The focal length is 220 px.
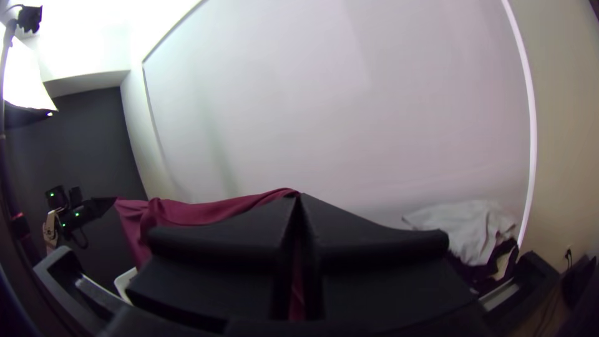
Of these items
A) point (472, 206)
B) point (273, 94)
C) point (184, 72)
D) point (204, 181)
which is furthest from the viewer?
point (204, 181)

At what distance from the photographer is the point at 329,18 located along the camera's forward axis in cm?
64.5

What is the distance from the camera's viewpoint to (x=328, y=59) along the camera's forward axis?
2.266 feet

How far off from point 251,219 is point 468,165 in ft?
2.617

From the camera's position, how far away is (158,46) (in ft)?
3.306

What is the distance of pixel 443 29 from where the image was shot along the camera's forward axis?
19.81 inches

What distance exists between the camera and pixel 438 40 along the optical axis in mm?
525

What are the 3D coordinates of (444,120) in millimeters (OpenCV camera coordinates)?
(476, -76, 588)

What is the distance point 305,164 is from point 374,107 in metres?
0.343

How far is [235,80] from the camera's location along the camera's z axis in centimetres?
85.5

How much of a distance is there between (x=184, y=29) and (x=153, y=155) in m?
0.875

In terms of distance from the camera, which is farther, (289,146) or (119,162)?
(119,162)

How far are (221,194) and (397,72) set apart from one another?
38.89 inches

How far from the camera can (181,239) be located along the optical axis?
1.46 inches

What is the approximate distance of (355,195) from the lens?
78.2cm

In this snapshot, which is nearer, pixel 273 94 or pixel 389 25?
pixel 389 25

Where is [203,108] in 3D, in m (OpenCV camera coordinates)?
(-0.473, -0.170, 0.963)
